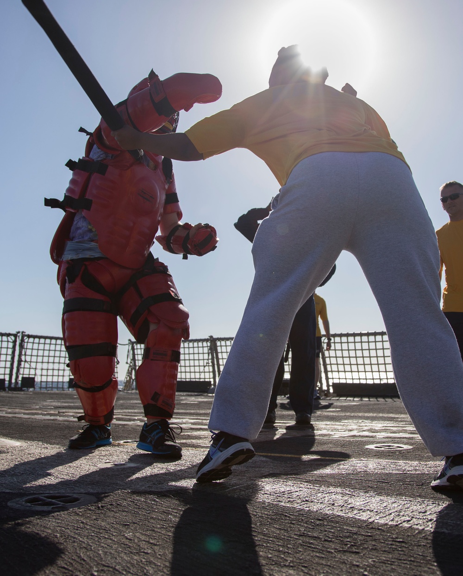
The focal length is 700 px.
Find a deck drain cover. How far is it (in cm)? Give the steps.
Position in the image: (52, 502)
Opposite edges: (8, 504), (95, 499)
Size in the image = √((95 − 8)² + (504 − 499)²) = 87 px
Actual size ≈ 26.4 cm
Depth = focal length × actual size / size in the image = 700 × 26.4 / 87 = 212.4 cm
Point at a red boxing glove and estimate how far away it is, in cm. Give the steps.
Position in the image: (190, 239)
Opposite edges: (157, 241), (217, 237)
Size in the image = √((217 − 157)² + (241 − 237)²) = 60 px
Actual size ≈ 31.0 cm
Depth = focal length × actual size / size in the image = 700 × 31.0 / 60 = 361.7 cm
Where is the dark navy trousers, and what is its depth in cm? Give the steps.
Position in the image: (299, 361)
Opposite edges: (292, 409), (312, 294)
Size in the image = √((312 − 292)² + (409 − 294)²) = 117 px
Actual size ≈ 72.0 cm
Depth = focal length × actual size / size in the image = 700 × 72.0 / 117 = 430.8 cm
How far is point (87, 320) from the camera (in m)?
3.150
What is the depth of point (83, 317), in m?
3.150
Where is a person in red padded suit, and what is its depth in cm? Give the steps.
Position in the image: (128, 263)
Opposite edges: (109, 442), (152, 70)
Size in the image = √((152 − 109)² + (442 − 70)²) = 374 px
Actual size ≈ 173.0 cm
Depth = focal length × actual size / size in the image = 700 × 173.0 / 374 = 323.8 cm
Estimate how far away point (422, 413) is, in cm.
220.3
